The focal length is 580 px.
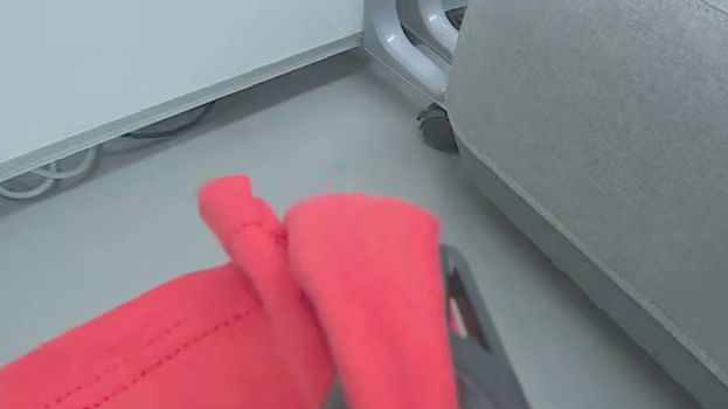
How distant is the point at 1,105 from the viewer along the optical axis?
53.5cm

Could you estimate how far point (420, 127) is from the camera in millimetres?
732

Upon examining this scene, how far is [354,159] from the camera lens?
712 mm

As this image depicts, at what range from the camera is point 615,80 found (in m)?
0.385

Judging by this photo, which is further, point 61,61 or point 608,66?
point 61,61

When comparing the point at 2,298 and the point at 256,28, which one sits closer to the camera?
the point at 2,298

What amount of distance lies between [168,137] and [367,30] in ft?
0.913

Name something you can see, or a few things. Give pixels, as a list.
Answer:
- held clothing [184,407]

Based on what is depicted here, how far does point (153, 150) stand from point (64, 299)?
0.210 meters

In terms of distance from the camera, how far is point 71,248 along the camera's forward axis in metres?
0.608

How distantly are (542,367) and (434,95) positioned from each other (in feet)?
1.149

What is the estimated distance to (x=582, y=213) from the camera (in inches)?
17.86

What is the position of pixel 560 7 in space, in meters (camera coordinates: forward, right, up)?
(0.410, 0.144, 0.145)

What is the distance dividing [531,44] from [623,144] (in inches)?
4.29

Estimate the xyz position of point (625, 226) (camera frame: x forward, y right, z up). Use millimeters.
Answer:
(418, 200, -16)

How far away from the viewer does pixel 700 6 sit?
34.2cm

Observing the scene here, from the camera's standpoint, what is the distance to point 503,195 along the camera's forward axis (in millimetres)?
561

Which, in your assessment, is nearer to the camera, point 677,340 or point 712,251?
point 712,251
